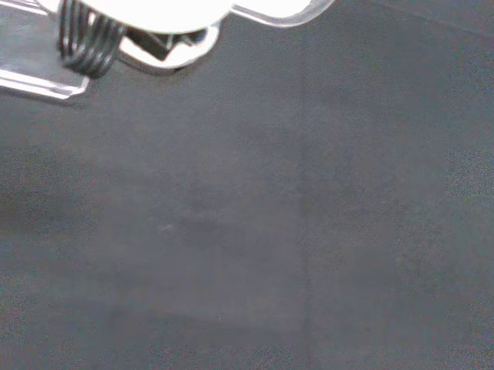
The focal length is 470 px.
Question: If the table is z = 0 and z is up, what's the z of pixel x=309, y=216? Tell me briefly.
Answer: It's 0.0 inches up.

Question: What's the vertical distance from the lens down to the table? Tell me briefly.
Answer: The camera is at 11.1 inches.

